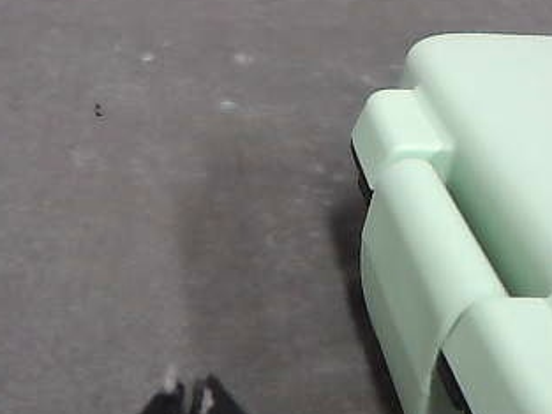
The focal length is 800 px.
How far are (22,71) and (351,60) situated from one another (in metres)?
0.215

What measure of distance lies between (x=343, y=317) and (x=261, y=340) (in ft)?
0.118

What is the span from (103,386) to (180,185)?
0.451 ft

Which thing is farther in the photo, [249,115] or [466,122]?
[249,115]

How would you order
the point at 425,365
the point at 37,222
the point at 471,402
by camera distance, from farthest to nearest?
the point at 37,222 → the point at 425,365 → the point at 471,402

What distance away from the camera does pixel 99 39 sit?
53.8 centimetres

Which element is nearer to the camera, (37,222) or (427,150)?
(427,150)

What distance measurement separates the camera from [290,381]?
0.286 meters

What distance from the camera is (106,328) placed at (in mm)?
298

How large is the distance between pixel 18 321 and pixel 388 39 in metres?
0.374

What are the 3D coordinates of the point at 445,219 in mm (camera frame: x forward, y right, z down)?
(249, 51, 4)

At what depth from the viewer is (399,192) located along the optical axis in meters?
0.268

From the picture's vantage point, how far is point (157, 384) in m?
0.277

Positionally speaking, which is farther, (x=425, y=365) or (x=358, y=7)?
(x=358, y=7)

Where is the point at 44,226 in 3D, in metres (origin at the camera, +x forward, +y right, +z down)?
(0.349, -0.103, 0.009)

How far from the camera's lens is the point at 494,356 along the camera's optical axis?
200 millimetres

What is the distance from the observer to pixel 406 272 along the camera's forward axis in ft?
0.824

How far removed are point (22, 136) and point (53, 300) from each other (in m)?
0.138

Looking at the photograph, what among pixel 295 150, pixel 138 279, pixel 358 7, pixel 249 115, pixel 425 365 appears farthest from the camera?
pixel 358 7

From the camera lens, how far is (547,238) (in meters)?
0.226

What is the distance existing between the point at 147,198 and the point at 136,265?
5.2 centimetres

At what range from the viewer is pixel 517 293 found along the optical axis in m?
0.227

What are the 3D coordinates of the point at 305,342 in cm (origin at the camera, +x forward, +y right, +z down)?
(30.4, 1.1, 5.1)
